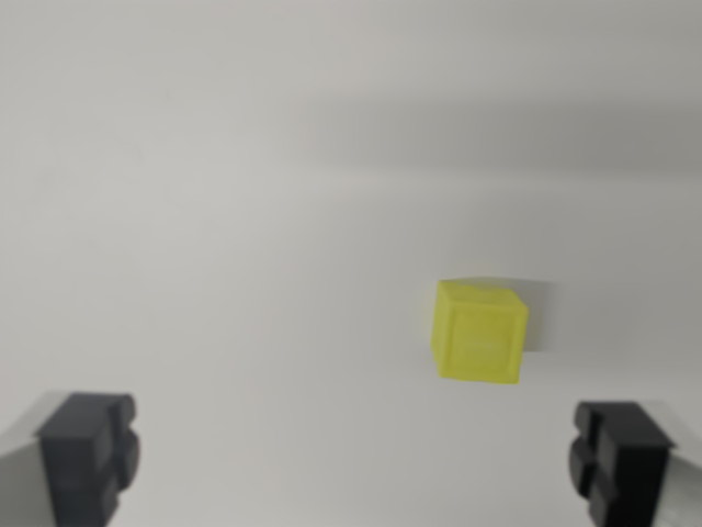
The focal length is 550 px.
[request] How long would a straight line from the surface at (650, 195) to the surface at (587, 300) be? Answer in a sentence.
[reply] The vector from the surface at (650, 195) to the surface at (587, 300) has a length of 8.6 cm.
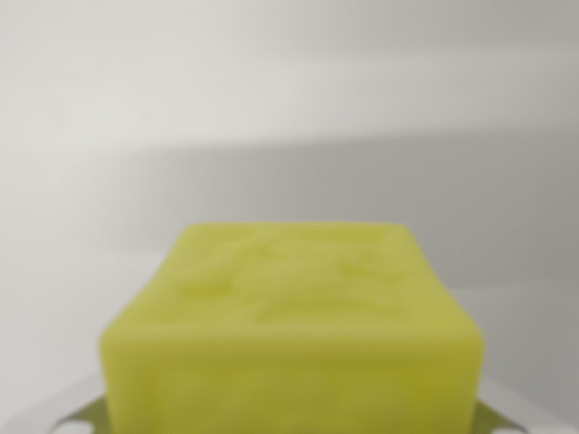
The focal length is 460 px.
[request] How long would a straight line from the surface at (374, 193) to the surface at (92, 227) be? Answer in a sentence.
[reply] The vector from the surface at (374, 193) to the surface at (92, 227) has a length of 10.8 cm.
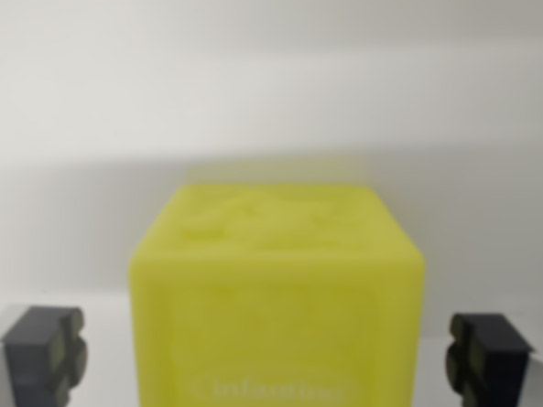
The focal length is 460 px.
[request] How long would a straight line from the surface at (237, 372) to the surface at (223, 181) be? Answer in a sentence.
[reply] The vector from the surface at (237, 372) to the surface at (223, 181) has a length of 5.7 cm.
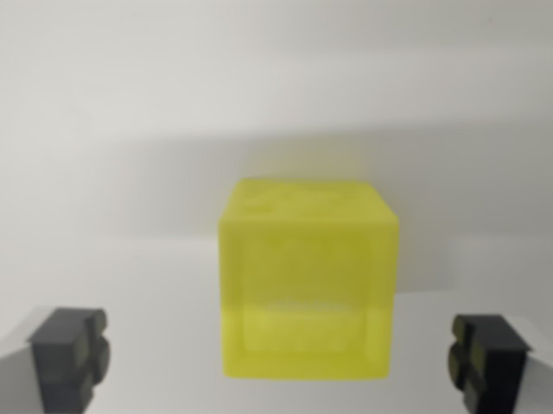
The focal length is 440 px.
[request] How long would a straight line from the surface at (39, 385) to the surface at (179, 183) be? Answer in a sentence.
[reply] The vector from the surface at (39, 385) to the surface at (179, 183) has a length of 9.9 cm.
